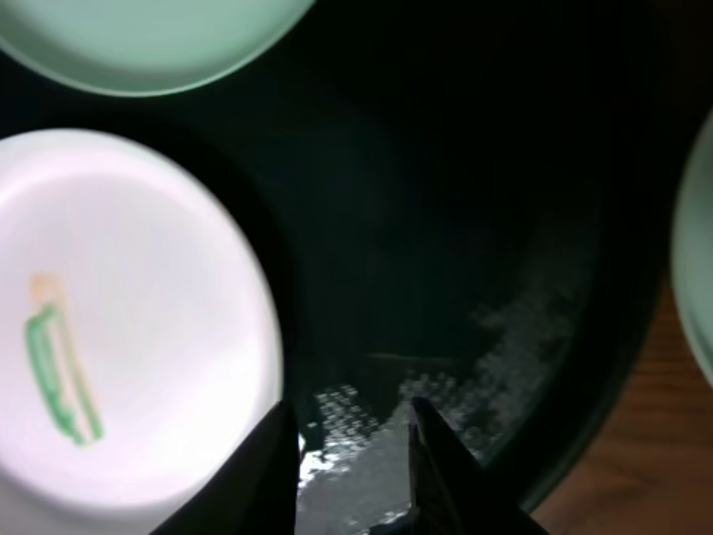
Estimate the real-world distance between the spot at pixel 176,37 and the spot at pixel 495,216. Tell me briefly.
Best guess: 14.8 cm.

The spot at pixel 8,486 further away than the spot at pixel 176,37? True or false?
true

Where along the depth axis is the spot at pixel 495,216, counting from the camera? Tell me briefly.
Around 19.2 cm.

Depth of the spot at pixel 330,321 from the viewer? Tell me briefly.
Estimated at 20.5 cm.

